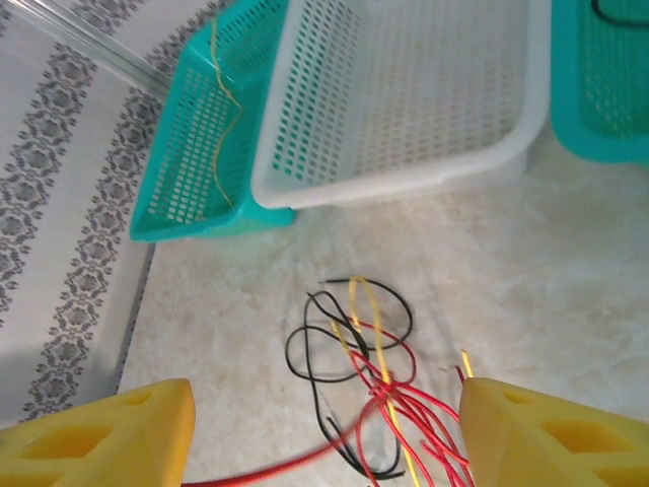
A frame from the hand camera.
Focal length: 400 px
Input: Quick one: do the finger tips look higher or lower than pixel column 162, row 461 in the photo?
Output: Higher.
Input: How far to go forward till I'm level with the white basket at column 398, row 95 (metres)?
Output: 0.398 metres.
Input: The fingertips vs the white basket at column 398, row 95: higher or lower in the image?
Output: Lower.
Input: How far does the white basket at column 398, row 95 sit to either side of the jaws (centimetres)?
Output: Right: 8.2 centimetres.
